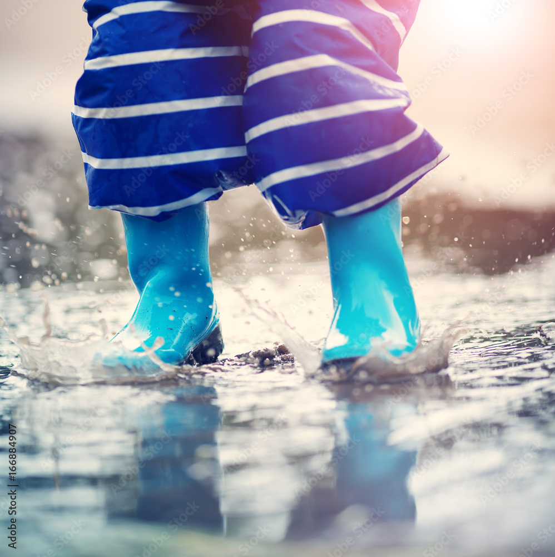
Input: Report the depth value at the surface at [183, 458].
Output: Approximately 75.0 cm.
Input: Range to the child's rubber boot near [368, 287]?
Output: Roughly 100.0 cm.
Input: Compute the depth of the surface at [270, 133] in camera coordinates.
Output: Its depth is about 97.0 cm.
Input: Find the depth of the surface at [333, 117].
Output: It's roughly 95.1 cm from the lens.
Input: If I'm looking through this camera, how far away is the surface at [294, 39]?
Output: It's about 96.0 cm away.
